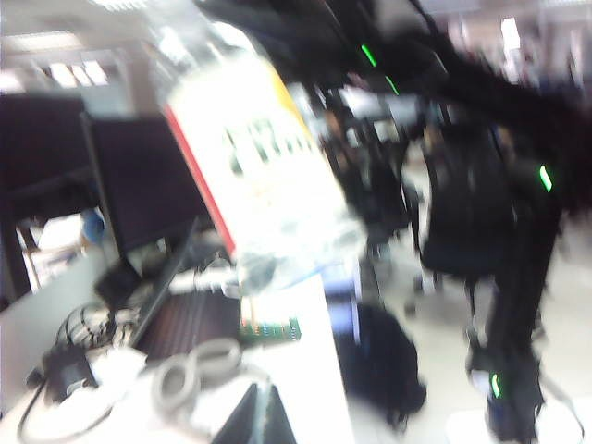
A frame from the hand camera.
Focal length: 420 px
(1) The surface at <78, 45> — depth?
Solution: 210.1 inches
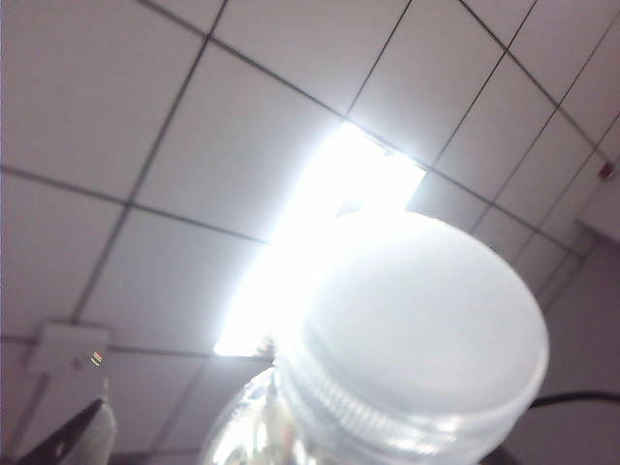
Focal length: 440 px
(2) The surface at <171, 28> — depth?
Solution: 40.2 inches
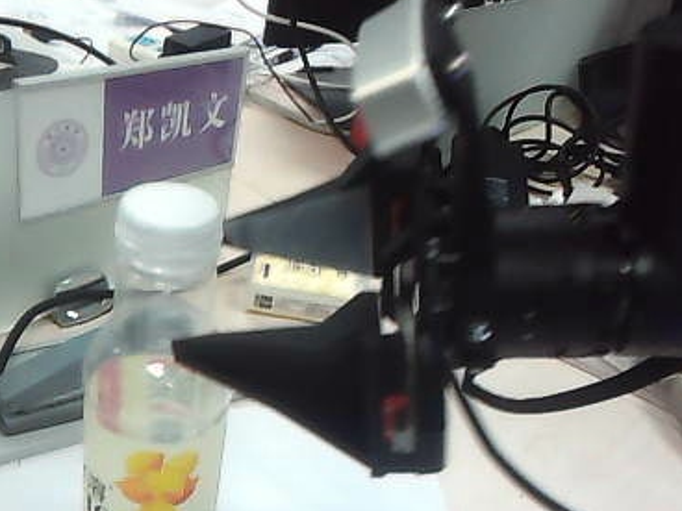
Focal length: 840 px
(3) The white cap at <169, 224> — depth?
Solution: 12.0 inches
